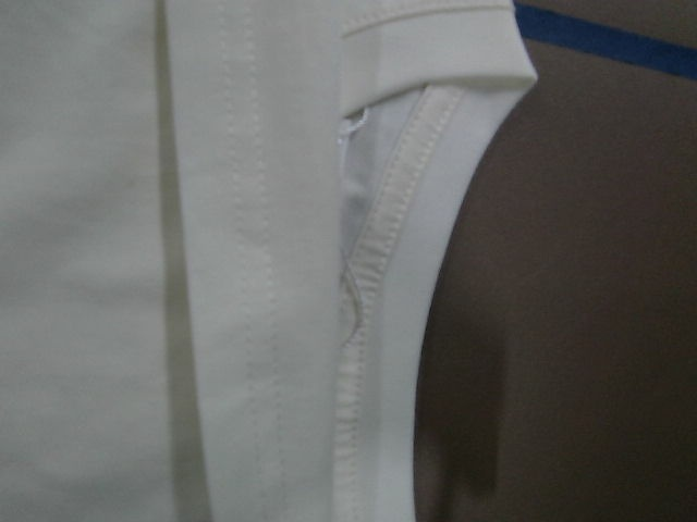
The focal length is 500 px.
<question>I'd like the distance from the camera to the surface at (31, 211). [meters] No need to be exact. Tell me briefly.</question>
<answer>Looking through the camera, the surface at (31, 211) is about 0.12 meters away.</answer>
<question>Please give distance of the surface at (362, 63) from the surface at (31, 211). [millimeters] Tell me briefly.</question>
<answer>Measured point to point, the surface at (362, 63) and the surface at (31, 211) are 93 millimeters apart.</answer>
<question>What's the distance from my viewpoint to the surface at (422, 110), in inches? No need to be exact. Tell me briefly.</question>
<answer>Along the camera's viewing axis, the surface at (422, 110) is 6 inches out.</answer>
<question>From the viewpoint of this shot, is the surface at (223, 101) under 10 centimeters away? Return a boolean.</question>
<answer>false</answer>
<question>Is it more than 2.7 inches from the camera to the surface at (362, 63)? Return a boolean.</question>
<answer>true</answer>
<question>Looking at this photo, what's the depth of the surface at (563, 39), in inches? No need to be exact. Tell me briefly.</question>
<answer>Measured from the camera, the surface at (563, 39) is 6 inches away.</answer>
